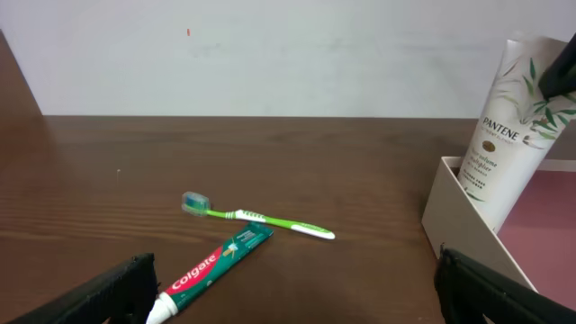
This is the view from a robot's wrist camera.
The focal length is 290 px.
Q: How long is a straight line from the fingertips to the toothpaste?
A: roughly 199mm
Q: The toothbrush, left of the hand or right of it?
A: Hmm, left.
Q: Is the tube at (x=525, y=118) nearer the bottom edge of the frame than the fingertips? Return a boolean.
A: False.
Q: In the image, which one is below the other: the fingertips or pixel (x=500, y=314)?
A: In the image, pixel (x=500, y=314) is below the fingertips.
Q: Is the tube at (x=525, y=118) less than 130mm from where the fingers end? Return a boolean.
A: False
